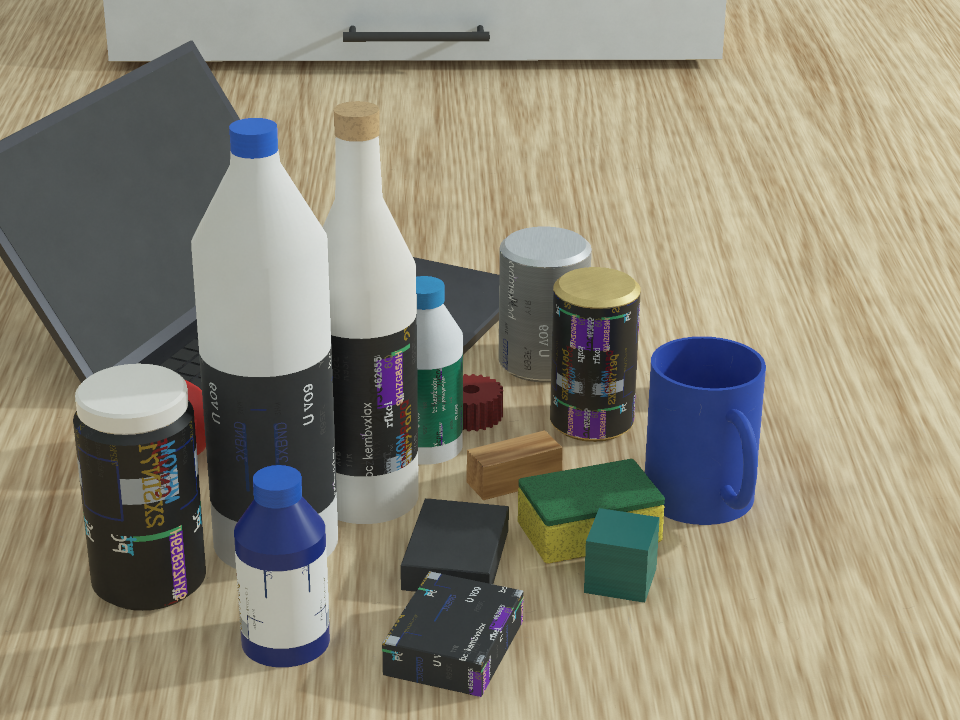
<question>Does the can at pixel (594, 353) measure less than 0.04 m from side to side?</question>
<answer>No.</answer>
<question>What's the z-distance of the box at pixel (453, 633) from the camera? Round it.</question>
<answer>1.2 m.</answer>
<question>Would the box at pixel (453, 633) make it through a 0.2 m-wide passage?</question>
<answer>Yes.</answer>
